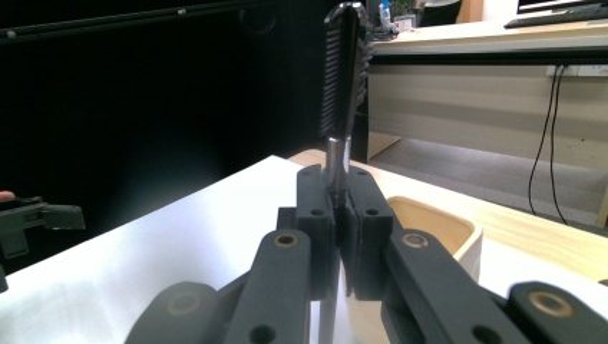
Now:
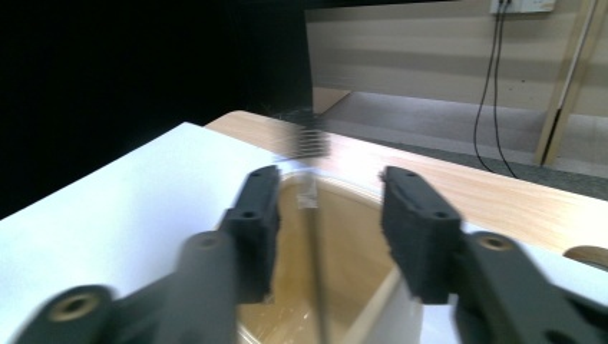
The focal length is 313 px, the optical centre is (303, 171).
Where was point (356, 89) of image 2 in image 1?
[407, 136]
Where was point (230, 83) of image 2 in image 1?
[293, 123]
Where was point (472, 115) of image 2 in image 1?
[527, 169]
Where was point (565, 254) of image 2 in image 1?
[599, 281]
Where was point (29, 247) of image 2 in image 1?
[168, 237]
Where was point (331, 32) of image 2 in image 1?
[389, 83]
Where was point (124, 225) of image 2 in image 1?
[236, 228]
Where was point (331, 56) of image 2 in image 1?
[387, 105]
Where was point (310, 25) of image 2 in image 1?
[371, 76]
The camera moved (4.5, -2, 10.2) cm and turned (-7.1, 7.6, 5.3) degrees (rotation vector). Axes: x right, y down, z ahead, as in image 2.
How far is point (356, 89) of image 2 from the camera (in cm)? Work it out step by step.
Match in image 1: (407, 136)
Lens distortion: small
Without the rotation = (407, 136) rotated by (7.1, -7.6, -5.3) degrees = (359, 90)
Parallax in x = 359 - 356 = 3 px, too small to triangulate
Depth ≈ 157.0 cm
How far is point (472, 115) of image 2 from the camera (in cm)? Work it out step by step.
Match in image 1: (527, 169)
Lens distortion: small
Without the rotation = (527, 169) rotated by (7.1, -7.6, -5.3) degrees = (469, 114)
Parallax in x = 469 - 472 = -3 px, too small to triangulate
Depth ≈ 149.5 cm
